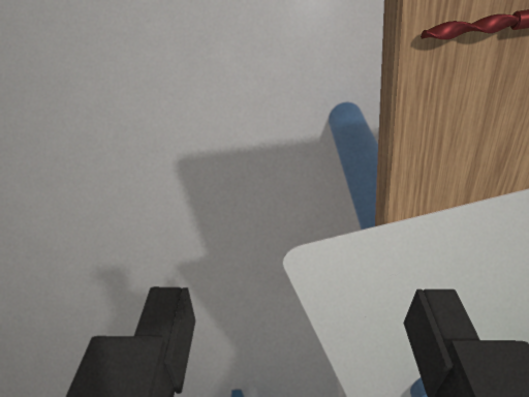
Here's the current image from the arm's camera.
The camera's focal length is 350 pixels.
Query: What's the fingertip-to-target distance if the target is the drill bit (inches)?
Result: 6.0 inches
Query: You're trying to reach the point at 459,154. Move left or right?
Result: right
Query: Looking down the gripper's axis, how far ahead of the tips is the point at 459,49 (inches)?
Result: 4.4 inches
Query: Relative to where the hand is now, is the point at 459,49 left or right?
Result: right
Query: Please report the distance between the lens and the point at 426,186. (Unit: inches)
Result: 9.1 inches
Query: lateral delta fingertips to the point at 426,186
(Unit: inches)
Result: right 3.6 inches
